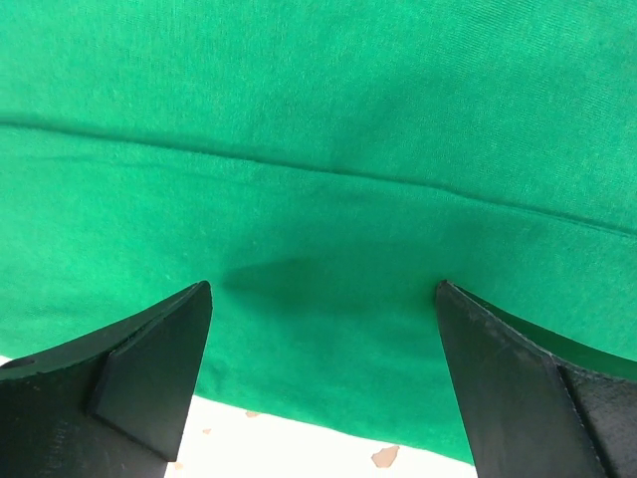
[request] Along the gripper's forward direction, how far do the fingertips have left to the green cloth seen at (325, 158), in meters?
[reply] 0.027
